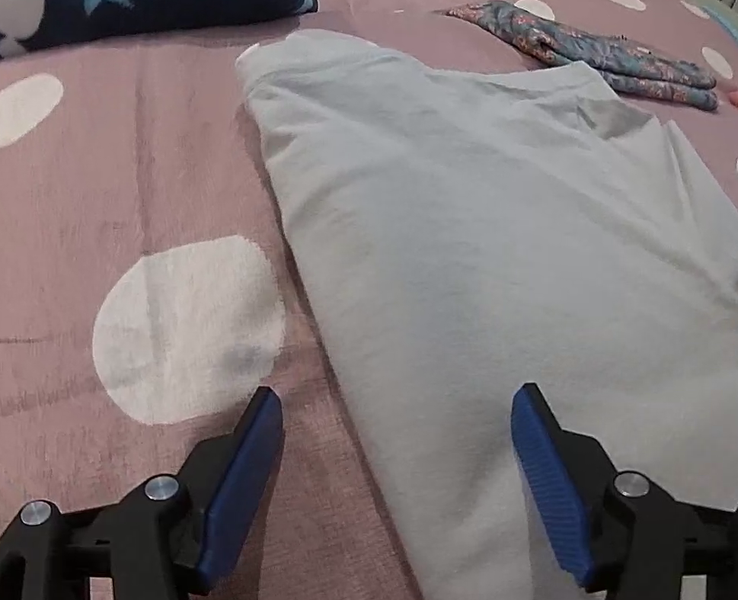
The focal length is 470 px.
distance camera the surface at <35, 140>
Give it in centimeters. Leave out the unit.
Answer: 16.8
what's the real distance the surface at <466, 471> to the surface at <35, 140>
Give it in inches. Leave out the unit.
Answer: 8.7
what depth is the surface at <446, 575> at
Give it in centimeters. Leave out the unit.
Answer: 9.5
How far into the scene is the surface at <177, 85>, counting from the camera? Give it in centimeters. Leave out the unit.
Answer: 20.6
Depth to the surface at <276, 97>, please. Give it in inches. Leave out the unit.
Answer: 6.6
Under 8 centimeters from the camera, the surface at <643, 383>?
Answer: No
